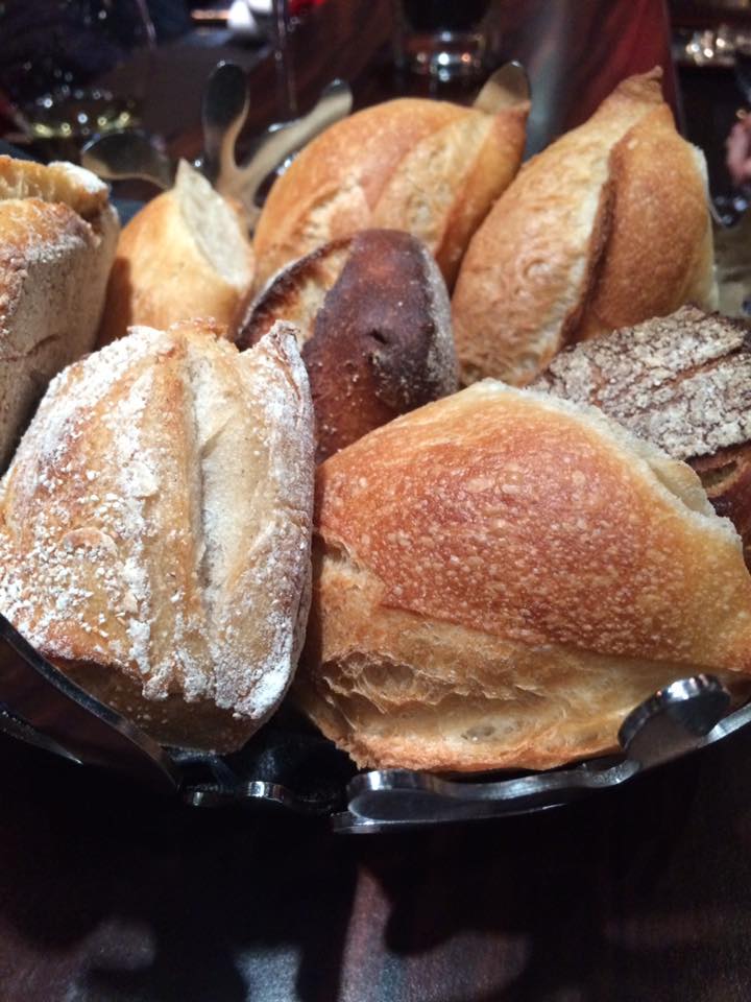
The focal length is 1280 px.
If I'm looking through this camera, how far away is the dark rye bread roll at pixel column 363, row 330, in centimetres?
around 39.8 centimetres
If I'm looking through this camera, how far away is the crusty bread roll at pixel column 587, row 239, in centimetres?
around 42.1 centimetres
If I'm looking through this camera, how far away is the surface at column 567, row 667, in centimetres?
around 33.6 centimetres
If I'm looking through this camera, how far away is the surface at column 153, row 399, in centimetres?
around 34.0 centimetres
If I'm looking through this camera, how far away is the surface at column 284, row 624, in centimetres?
around 33.8 centimetres
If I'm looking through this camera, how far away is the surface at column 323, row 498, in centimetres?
around 36.9 centimetres
